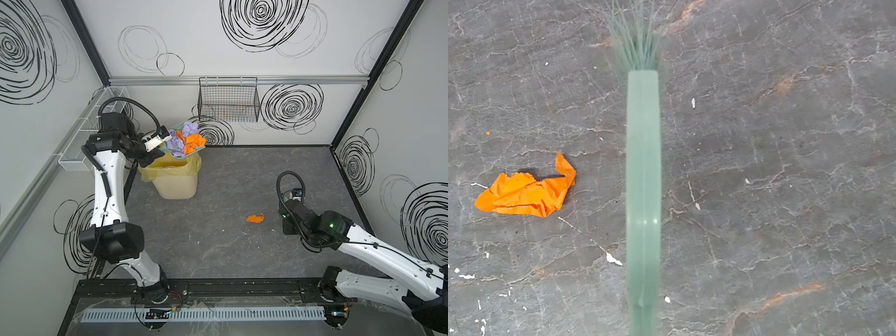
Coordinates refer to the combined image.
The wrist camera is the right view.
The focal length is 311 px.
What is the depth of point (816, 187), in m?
0.27
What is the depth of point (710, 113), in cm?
28.3
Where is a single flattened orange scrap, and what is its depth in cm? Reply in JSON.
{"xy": [524, 193], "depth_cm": 26.7}
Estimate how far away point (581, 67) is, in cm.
29.4
